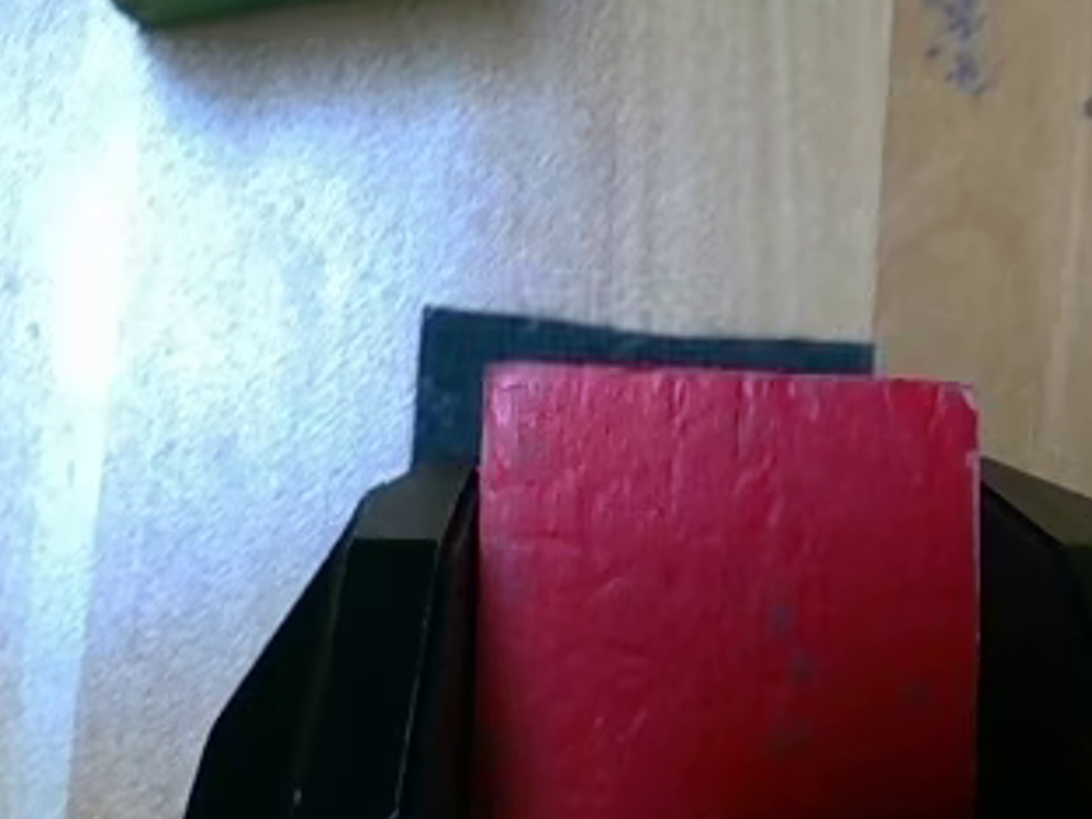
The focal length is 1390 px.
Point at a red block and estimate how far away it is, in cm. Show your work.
Position in the image: (722, 617)
Edge pixels: (478, 621), (978, 630)
Size in the image = sqrt((978 - 478)^2 + (630 - 621)^2) = 500 px
Actual size ≈ 3.8 cm
Depth = focal length * actual size / size in the image = 1390 * 3.8 / 500 = 10.6 cm
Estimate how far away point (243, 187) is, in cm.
14.9
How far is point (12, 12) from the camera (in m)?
0.15
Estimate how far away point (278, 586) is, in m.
0.15
